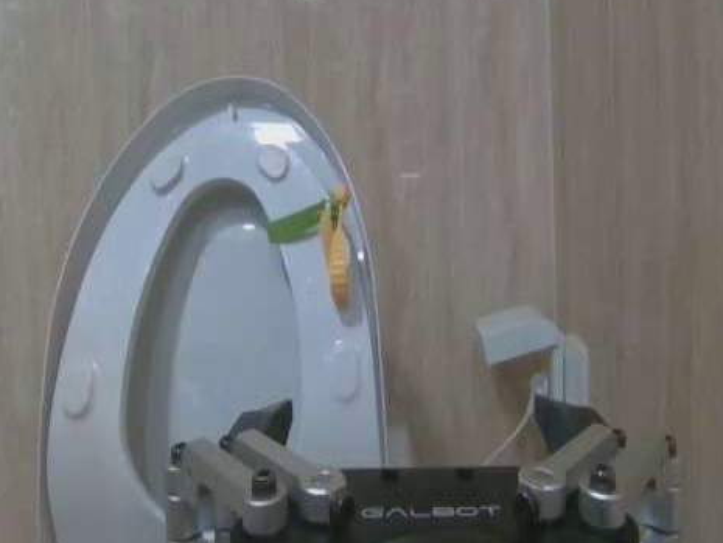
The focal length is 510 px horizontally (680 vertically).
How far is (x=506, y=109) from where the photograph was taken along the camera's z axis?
0.864 meters

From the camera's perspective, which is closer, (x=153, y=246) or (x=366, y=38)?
(x=153, y=246)

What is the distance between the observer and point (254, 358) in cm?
63.3

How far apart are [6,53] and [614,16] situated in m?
1.019

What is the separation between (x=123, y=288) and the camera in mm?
604

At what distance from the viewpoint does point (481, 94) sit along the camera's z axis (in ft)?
2.847

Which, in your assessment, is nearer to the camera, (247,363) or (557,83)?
(247,363)

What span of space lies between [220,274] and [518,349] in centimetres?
44.5

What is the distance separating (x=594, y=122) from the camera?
75.2cm

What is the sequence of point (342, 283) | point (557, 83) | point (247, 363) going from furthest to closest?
point (557, 83) → point (247, 363) → point (342, 283)

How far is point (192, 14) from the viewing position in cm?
90.1

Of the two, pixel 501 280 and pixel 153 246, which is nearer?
pixel 153 246

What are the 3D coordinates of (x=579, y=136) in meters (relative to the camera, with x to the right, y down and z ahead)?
(0.365, -0.170, 0.806)

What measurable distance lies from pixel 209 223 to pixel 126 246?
0.096 m

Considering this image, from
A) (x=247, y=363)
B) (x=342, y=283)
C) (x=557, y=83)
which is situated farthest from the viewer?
(x=557, y=83)

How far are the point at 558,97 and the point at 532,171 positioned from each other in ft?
0.355

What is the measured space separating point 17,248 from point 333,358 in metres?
0.724

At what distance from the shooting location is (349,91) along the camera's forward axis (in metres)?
0.888

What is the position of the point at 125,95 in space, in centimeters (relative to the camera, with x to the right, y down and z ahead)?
(-42.1, -23.7, 91.7)

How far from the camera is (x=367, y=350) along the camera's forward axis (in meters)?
0.543

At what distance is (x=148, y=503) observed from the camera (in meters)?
0.559

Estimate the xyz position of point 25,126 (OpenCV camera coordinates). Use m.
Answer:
(-0.603, -0.196, 0.932)

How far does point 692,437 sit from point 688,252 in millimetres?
155
